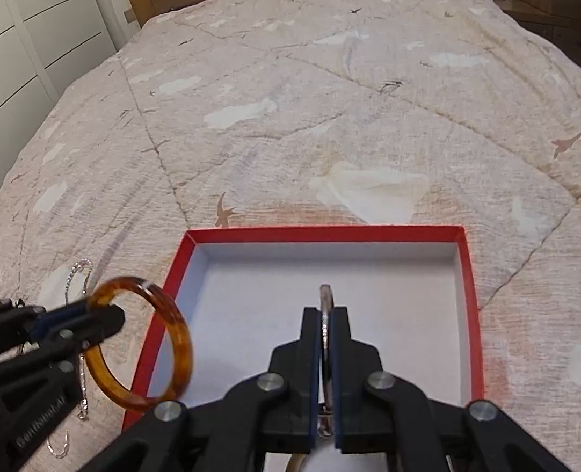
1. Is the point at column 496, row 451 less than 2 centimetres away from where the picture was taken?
nope
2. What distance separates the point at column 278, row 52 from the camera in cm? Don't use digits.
sixty centimetres
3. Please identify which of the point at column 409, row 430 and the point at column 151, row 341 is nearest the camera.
the point at column 409, row 430
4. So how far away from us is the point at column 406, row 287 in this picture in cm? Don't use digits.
twenty-two centimetres
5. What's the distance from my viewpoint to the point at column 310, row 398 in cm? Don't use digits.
eight centimetres
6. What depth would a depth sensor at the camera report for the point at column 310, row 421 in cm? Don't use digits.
seven centimetres
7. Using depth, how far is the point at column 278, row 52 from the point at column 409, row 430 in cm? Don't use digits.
sixty-eight centimetres
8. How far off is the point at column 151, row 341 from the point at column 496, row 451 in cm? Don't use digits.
twenty-one centimetres
